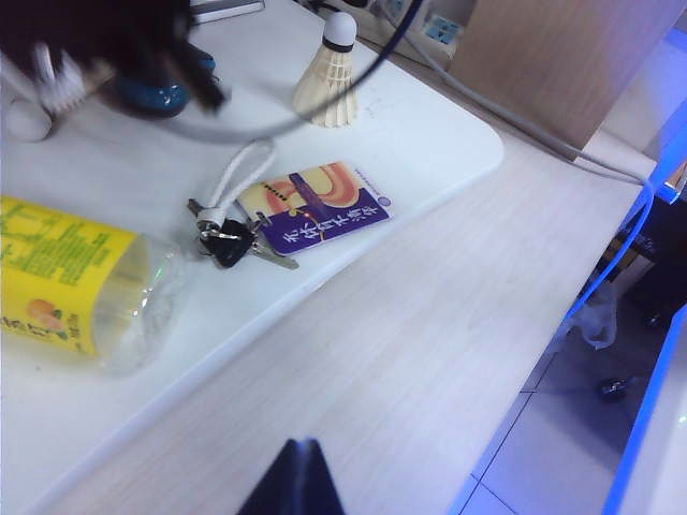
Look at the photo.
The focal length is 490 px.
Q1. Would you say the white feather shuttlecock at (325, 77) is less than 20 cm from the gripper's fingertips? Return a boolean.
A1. False

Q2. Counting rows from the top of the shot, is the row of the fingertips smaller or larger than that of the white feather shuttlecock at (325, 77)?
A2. Larger

